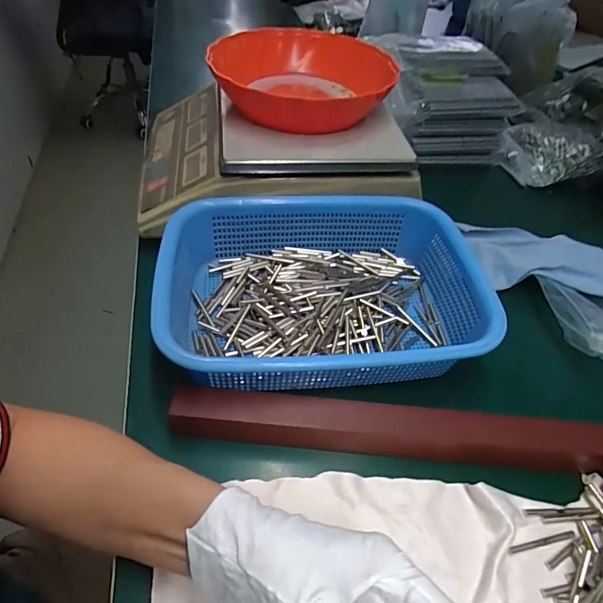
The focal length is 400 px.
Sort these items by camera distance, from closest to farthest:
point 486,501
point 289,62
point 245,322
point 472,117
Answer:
point 486,501, point 245,322, point 289,62, point 472,117

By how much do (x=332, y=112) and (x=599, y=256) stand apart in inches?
13.82

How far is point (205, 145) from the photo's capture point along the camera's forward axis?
45.7 cm

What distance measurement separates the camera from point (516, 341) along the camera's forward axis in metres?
0.469

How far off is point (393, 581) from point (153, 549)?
134 mm

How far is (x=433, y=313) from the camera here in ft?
1.380

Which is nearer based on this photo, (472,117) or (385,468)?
(385,468)

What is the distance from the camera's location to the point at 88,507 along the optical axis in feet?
0.803

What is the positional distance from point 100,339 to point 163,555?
1.674 metres

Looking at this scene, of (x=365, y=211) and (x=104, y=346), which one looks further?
(x=104, y=346)

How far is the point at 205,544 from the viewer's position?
0.679 ft

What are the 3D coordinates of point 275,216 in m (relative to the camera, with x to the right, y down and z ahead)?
(-0.027, -0.090, 0.426)

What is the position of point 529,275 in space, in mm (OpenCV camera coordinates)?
(247, -28, 438)

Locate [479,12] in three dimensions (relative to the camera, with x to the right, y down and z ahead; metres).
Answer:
(0.346, -0.562, 0.788)

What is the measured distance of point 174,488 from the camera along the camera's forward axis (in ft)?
0.775

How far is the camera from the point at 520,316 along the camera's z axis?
1.508 feet

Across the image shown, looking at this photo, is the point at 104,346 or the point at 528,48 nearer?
the point at 528,48

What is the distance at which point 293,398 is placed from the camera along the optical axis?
31.0 centimetres

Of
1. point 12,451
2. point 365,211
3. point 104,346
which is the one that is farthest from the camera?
point 104,346

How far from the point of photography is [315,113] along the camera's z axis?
15.96 inches

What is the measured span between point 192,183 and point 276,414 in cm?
26.0

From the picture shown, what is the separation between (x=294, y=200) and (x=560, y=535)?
36.3 cm

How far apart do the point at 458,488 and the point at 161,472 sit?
21.8 cm
